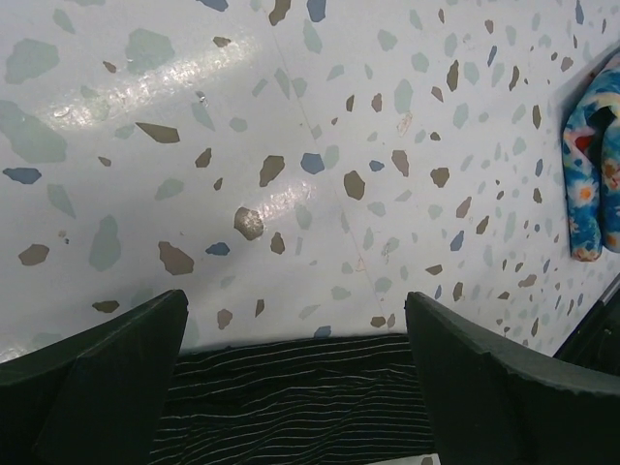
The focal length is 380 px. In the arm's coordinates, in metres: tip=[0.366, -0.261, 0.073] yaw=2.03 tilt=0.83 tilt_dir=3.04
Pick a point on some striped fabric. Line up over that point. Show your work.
Striped fabric: pixel (315, 401)
Where the gripper would land: (240, 265)
Error right in the image ~ 0.047 m
Error up in the image ~ -0.095 m
Image right, in the arm's axes = (cos(yaw), sin(yaw)) = (cos(2.03), sin(2.03)) = (-0.443, 0.896)
Image up, in the arm's axes = (-sin(yaw), cos(yaw)) = (-0.896, -0.443)
Move = error right * image right + error up * image up = 0.047 * (-0.443, 0.896) + (-0.095) * (-0.896, -0.443) = (0.064, 0.084) m
Goal = tip + move = (0.366, -0.261) + (0.064, 0.084) = (0.430, -0.177) m
Length of the move = sqrt(0.064**2 + 0.084**2) = 0.106 m
Lined up before the move (within 0.02 m)? 0.106 >= 0.02, so no
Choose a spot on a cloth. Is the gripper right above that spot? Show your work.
Cloth: pixel (591, 144)
Where the gripper would land: (240, 265)
Error right in the image ~ 0.338 m
Error up in the image ~ 0.078 m
Image right, in the arm's axes = (cos(yaw), sin(yaw)) = (cos(2.03), sin(2.03)) = (-0.443, 0.896)
Image up, in the arm's axes = (-sin(yaw), cos(yaw)) = (-0.896, -0.443)
Move = error right * image right + error up * image up = 0.338 * (-0.443, 0.896) + 0.078 * (-0.896, -0.443) = (-0.220, 0.268) m
Goal = tip + move = (0.366, -0.261) + (-0.220, 0.268) = (0.146, 0.007) m
Length of the move = sqrt((-0.220)**2 + 0.268**2) = 0.347 m
Lined up (within 0.02 m)? 0.347 >= 0.02, so no
